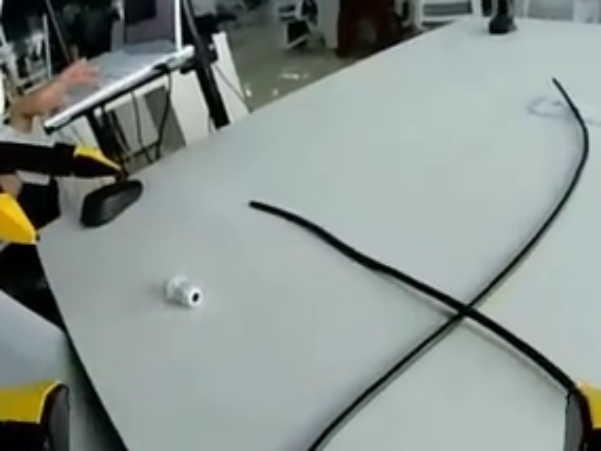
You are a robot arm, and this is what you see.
### What depth would a depth sensor at the camera report for the gland at pixel <184, 289>, in mm? Digits only.
373

### How far away from the viewer does pixel <519, 45> sit, in mm? Digits only.
794

### how far away is pixel <519, 161> from the camera in this shot
In mm, please. Digits only.
435

